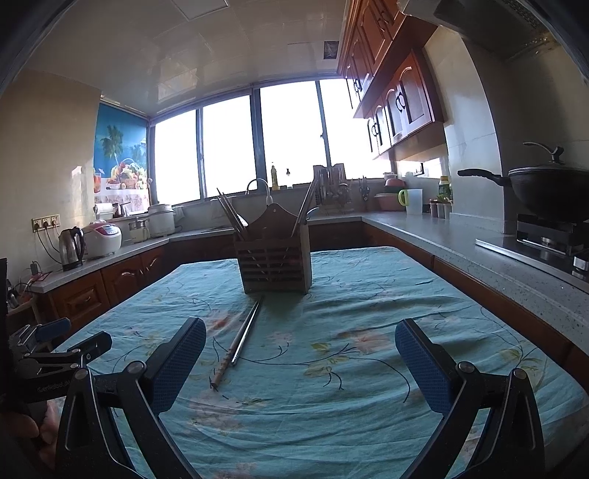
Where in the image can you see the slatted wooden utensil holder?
(274, 268)

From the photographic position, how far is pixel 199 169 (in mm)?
1966

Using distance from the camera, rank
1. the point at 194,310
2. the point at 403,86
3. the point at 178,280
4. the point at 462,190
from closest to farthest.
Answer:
1. the point at 194,310
2. the point at 178,280
3. the point at 462,190
4. the point at 403,86

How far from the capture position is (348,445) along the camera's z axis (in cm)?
12.2

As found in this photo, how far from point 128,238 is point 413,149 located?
230.9 cm

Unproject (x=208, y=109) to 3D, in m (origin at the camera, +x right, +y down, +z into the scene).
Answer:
(-0.921, -1.465, 1.858)

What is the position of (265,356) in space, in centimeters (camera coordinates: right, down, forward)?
(-4.1, 12.7, 25.7)

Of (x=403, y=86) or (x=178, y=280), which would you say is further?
(x=403, y=86)

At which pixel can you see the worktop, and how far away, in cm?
(368, 405), 15.9 cm

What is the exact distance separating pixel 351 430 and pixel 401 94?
1.422 meters

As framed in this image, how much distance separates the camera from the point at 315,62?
59.78 inches

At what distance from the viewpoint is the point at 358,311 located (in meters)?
0.331

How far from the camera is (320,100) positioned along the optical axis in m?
1.837

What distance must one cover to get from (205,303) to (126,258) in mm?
971

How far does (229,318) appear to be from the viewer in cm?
36.5

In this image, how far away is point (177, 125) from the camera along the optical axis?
73.84 inches

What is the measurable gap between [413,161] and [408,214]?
2.163 feet

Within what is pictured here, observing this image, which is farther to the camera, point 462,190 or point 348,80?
point 348,80

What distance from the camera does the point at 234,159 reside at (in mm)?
1969
